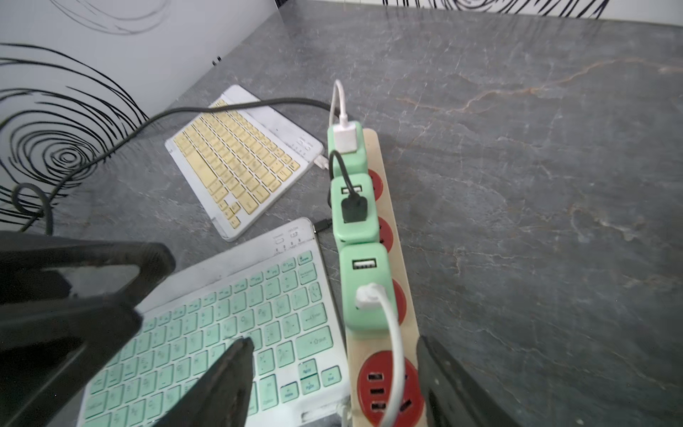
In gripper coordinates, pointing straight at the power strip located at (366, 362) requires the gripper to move down.
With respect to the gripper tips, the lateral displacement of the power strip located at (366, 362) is 18 millimetres to the right.
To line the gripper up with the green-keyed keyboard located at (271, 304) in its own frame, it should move 56 millimetres to the left and 72 millimetres down.
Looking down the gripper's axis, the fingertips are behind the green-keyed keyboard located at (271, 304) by 90 millimetres.
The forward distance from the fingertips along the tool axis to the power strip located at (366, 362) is 27 millimetres.
